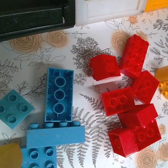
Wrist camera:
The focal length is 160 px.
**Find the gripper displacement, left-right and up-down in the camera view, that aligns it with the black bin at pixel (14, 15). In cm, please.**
8.8 cm to the left; 6.9 cm up

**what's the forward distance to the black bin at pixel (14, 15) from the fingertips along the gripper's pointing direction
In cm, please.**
~11.1 cm

